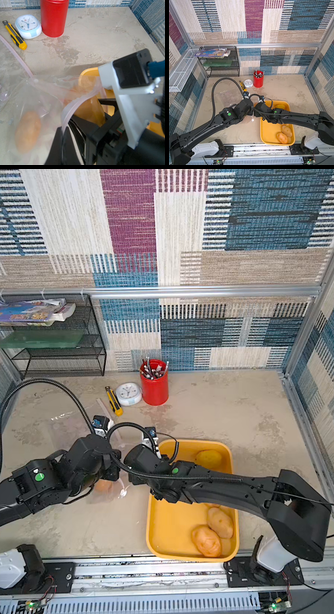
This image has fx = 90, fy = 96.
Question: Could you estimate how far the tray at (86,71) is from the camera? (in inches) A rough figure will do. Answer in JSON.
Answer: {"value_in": 12}

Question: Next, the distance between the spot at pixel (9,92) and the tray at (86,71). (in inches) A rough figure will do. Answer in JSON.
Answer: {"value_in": 10}

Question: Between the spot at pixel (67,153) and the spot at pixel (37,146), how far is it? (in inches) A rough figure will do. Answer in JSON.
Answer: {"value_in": 10}

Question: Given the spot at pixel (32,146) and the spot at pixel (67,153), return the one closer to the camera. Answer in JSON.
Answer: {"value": "spot at pixel (67,153)"}

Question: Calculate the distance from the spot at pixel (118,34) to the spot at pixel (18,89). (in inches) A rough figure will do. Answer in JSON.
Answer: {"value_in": 22}

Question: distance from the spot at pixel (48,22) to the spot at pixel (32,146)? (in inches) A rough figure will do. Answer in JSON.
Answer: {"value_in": 16}

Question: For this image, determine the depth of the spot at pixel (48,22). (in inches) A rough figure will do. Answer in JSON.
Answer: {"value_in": 13}

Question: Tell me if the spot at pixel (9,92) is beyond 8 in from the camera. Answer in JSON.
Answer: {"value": true}

